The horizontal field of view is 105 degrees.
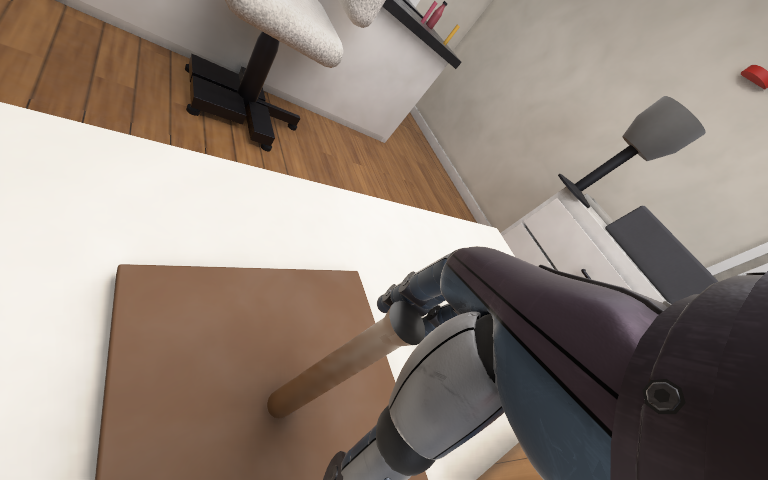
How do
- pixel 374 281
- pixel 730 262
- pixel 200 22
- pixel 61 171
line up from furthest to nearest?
pixel 730 262 → pixel 200 22 → pixel 374 281 → pixel 61 171

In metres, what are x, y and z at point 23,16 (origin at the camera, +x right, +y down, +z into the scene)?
(-1.417, -0.878, 1.168)

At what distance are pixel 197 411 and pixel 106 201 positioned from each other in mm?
189

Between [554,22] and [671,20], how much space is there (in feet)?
2.771

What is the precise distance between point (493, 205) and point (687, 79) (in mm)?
1498

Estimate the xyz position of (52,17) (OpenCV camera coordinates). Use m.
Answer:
(-1.394, -0.936, 1.250)

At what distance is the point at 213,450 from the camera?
0.613 feet

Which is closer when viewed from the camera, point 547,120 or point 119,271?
point 119,271

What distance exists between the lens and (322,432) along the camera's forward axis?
23.2cm

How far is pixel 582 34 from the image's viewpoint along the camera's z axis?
2.441m

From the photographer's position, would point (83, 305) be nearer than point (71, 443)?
No

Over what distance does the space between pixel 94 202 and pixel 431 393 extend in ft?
1.005

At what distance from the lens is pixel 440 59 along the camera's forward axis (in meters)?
2.173

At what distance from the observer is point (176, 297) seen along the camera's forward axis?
22.4cm

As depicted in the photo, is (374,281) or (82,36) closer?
(374,281)

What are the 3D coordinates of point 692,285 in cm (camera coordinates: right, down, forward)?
(140.9, 20.8, 135.8)

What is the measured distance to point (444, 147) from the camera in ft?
11.044

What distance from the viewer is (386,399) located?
28.3 cm

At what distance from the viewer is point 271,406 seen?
0.703 ft

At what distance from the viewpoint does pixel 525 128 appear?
2712mm

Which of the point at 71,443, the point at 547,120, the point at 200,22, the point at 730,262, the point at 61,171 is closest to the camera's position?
the point at 71,443

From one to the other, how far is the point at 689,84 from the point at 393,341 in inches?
114.21

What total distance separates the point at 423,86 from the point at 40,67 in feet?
6.779
